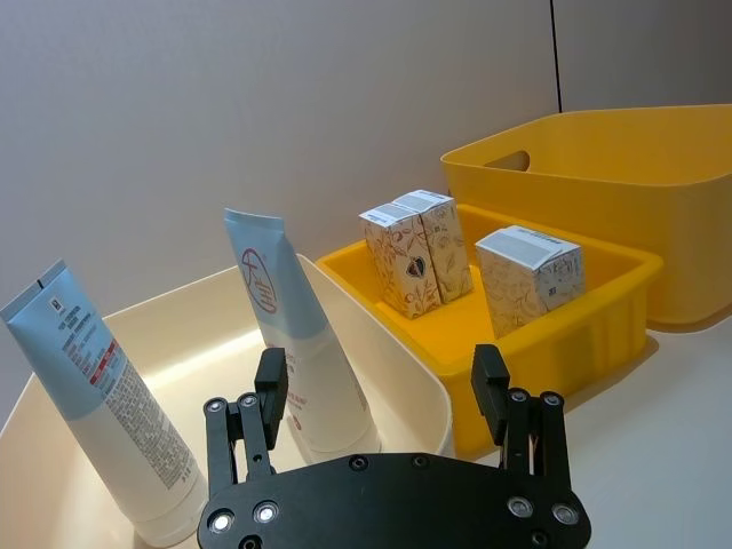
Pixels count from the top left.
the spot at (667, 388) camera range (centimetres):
28.9
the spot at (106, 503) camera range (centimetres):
31.8
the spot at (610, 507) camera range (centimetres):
23.1
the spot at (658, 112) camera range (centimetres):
46.3
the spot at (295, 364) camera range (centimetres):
24.6
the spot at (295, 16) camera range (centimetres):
42.5
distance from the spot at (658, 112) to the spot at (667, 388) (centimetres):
31.8
